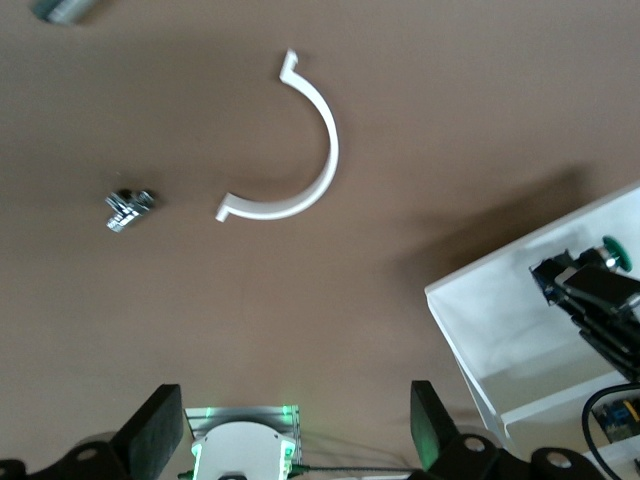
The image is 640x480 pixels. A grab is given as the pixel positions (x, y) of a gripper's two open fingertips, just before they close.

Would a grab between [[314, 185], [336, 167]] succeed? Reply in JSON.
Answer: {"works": false, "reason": "too_narrow"}

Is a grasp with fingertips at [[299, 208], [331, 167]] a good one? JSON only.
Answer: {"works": false, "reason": "too_narrow"}

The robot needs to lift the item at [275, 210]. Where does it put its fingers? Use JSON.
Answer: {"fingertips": [[312, 170], [337, 182]]}

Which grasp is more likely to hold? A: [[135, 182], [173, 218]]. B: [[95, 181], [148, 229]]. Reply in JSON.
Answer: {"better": "B", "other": "slips"}

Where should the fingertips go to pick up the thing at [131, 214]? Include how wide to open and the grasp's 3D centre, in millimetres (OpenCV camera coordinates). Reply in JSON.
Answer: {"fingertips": [[107, 184], [144, 221]], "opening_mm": 56, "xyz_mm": [-224, -47, 441]}

